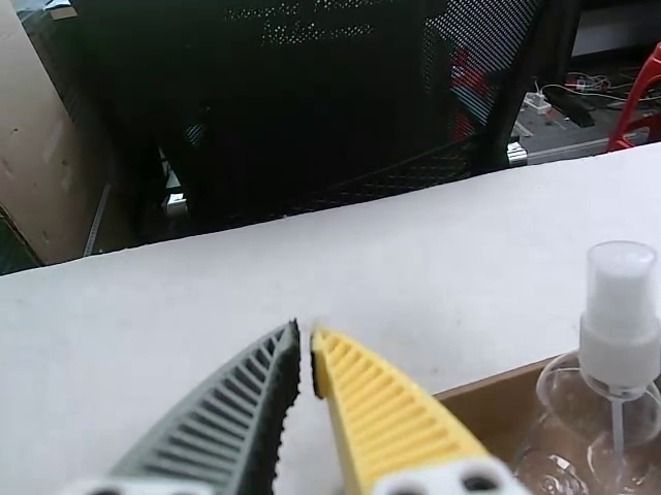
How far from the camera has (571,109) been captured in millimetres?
2061

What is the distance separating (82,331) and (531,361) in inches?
13.23

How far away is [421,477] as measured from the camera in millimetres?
76

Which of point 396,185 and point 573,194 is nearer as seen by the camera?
point 573,194

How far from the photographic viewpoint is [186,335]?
0.357 metres

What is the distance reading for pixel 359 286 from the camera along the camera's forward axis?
1.228 ft

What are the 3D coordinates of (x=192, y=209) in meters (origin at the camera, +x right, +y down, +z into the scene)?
(-0.217, -0.061, 0.727)

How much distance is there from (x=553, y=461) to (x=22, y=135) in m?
1.587

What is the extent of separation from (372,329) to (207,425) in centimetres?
25.2

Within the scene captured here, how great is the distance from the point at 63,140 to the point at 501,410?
1.743m

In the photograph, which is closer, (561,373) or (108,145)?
(561,373)

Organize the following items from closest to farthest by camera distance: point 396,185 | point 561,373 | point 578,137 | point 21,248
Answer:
1. point 561,373
2. point 396,185
3. point 21,248
4. point 578,137

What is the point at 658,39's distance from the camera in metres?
2.237

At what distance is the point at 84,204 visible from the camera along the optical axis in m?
1.645

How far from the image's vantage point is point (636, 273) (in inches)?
5.59

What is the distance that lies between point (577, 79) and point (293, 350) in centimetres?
261.2

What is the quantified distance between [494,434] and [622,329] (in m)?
0.130

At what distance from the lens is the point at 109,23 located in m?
0.467

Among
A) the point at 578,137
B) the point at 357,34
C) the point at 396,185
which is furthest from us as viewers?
the point at 578,137

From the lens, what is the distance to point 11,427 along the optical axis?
0.312 m

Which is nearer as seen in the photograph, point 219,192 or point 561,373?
point 561,373

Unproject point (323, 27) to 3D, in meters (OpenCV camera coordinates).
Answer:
(-0.009, -0.238, 0.501)

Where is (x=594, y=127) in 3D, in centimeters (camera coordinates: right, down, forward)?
(108.7, -50.5, 193.9)
